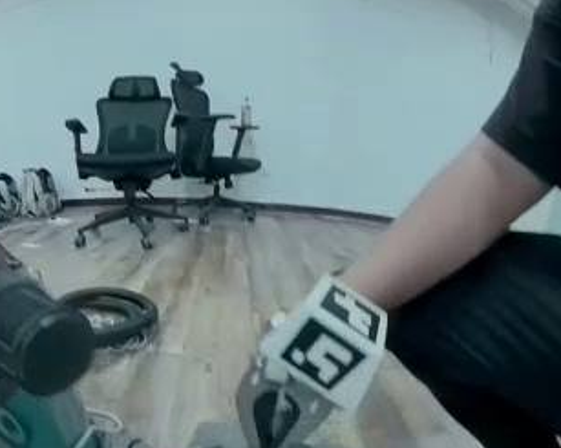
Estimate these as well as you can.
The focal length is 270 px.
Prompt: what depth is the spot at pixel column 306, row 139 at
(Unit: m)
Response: 2.67 m

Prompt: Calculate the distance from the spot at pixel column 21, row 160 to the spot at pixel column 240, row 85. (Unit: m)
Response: 2.22 m

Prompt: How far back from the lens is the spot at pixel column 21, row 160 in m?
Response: 2.16 m

